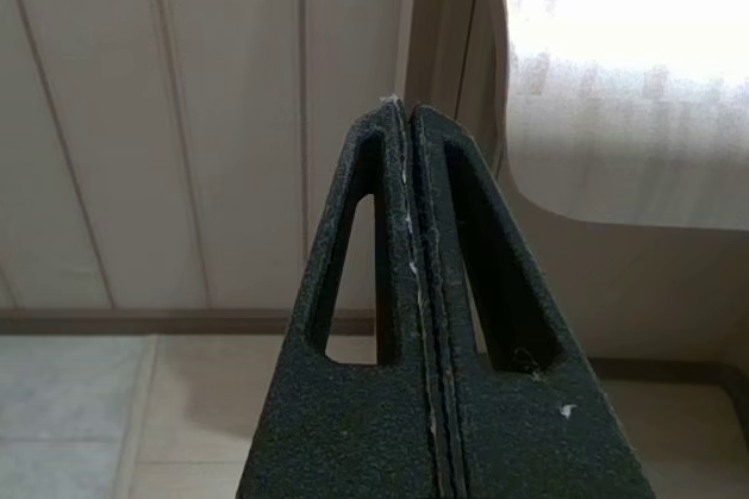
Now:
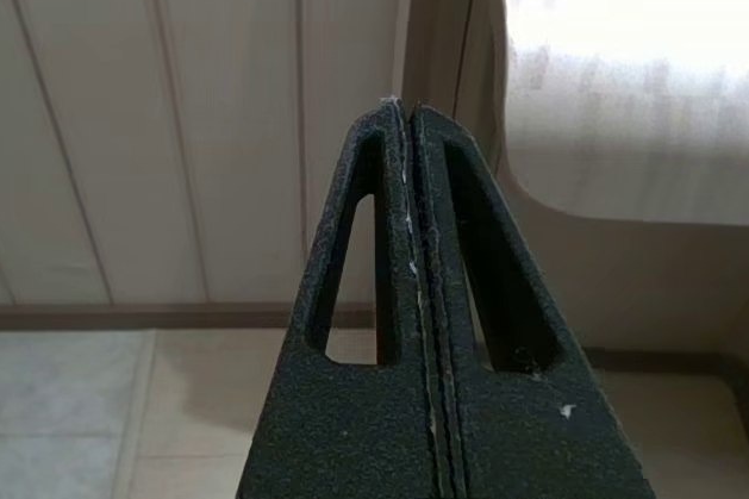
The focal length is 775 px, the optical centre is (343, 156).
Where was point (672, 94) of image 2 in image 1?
[670, 100]
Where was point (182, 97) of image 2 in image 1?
[186, 102]
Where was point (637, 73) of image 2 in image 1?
[636, 79]
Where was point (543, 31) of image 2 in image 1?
[543, 37]
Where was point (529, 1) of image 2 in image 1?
[529, 7]
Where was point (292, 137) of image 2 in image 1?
[294, 143]
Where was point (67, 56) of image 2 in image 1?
[71, 61]
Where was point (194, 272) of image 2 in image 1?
[196, 277]
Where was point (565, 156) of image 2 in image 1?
[564, 161]
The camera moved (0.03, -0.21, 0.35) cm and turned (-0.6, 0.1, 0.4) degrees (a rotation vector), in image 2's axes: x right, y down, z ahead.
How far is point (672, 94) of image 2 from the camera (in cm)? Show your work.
In image 1: (670, 100)
Lens distortion: small
Without the rotation = (670, 100) rotated by (0.6, -0.1, -0.4) degrees = (668, 90)
Shift in x = 668 − 672 = -4 px, too small to triangulate
Depth ≈ 28.8 cm
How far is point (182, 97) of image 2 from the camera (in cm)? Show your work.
In image 1: (186, 102)
Lens distortion: small
Without the rotation = (186, 102) rotated by (0.6, -0.1, -0.4) degrees = (184, 95)
Shift in x = 184 − 182 = 2 px, too small to triangulate
Depth ≈ 67.2 cm
